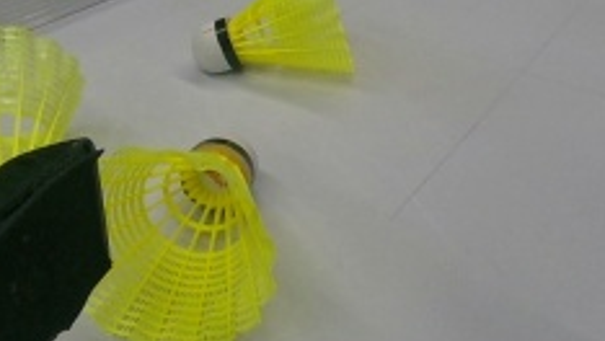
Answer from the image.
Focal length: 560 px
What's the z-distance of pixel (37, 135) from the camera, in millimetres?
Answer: 215 millimetres
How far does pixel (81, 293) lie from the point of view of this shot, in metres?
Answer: 0.081 metres
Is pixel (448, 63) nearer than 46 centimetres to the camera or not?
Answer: Yes
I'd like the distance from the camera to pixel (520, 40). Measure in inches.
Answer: 12.4 inches
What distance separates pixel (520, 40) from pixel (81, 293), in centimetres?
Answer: 29.6 centimetres
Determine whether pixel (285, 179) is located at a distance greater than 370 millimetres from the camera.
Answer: No
